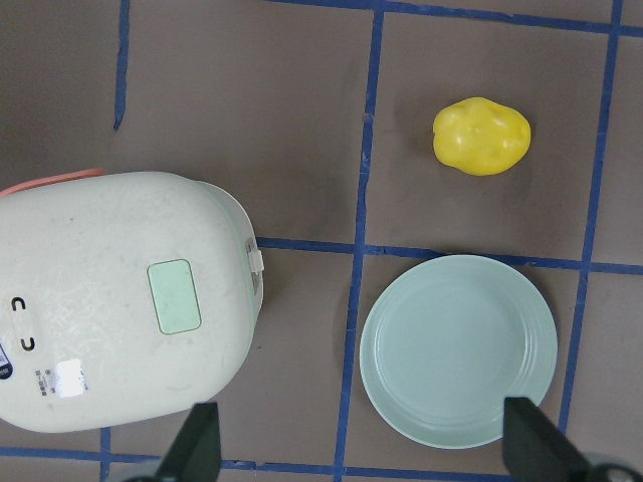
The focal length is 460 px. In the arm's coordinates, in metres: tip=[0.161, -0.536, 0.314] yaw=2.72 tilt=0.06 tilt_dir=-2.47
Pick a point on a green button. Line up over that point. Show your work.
Green button: pixel (171, 276)
Going straight down, the gripper lands at: (328, 284)
Error right in the image ≈ -0.102 m
Error up in the image ≈ 0.033 m
Image right, in the arm's axes = (cos(yaw), sin(yaw)) = (cos(2.72), sin(2.72)) = (-0.912, 0.409)
Image up, in the arm's axes = (-sin(yaw), cos(yaw)) = (-0.409, -0.912)
Move = error right * image right + error up * image up = -0.102 * (-0.912, 0.409) + 0.033 * (-0.409, -0.912) = (0.080, -0.072) m
Goal = tip + move = (0.161, -0.536) + (0.080, -0.072) = (0.241, -0.608) m
Length of the move = sqrt(0.080^2 + (-0.072)^2) = 0.108 m
Lined up already (within 0.02 m)? 0.108 >= 0.02, so no
